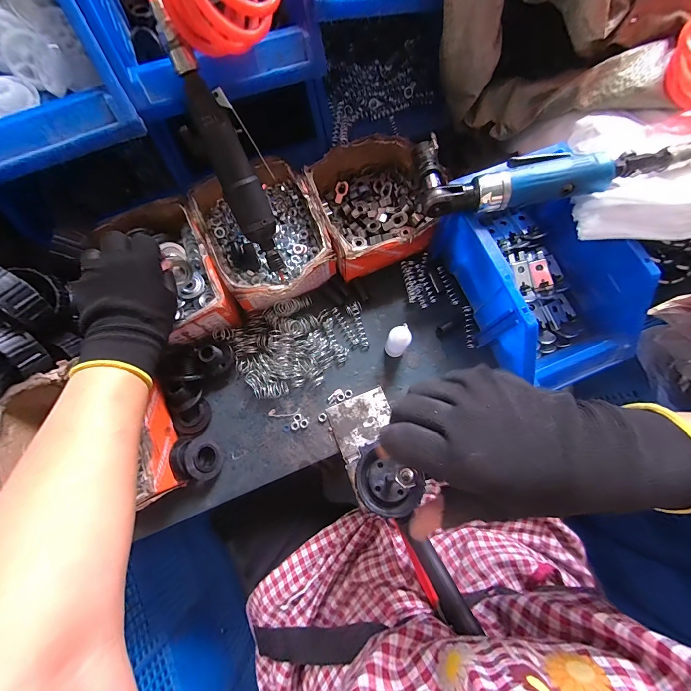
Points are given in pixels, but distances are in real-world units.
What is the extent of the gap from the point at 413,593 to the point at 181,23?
0.60 metres

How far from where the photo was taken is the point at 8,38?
0.33 metres

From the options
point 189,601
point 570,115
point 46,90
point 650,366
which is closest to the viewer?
point 46,90

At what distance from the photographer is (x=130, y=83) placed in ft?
0.97

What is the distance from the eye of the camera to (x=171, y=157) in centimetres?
39.7

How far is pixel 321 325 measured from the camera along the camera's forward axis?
1.357 feet

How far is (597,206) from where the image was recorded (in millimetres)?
324

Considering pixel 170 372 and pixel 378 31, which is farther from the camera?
pixel 378 31

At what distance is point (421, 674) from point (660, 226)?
439 mm

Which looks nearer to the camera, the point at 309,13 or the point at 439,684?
the point at 439,684

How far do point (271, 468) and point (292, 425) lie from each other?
5.5 cm

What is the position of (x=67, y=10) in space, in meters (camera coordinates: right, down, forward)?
(-0.226, -0.273, 0.261)

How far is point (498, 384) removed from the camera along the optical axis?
18.6 centimetres

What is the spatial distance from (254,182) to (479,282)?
0.28 m

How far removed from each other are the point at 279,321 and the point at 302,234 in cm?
12.9

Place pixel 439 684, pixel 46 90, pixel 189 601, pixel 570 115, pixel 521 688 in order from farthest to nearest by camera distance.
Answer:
pixel 189 601
pixel 570 115
pixel 46 90
pixel 439 684
pixel 521 688

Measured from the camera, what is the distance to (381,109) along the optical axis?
0.44 meters

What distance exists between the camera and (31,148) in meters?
0.29

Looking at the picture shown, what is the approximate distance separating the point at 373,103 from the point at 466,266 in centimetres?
26.1

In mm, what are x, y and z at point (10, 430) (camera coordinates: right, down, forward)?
(-346, 87, 331)

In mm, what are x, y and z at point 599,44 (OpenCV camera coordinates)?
(276, -328, 349)

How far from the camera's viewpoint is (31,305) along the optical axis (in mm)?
310

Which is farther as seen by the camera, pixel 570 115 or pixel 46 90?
pixel 570 115
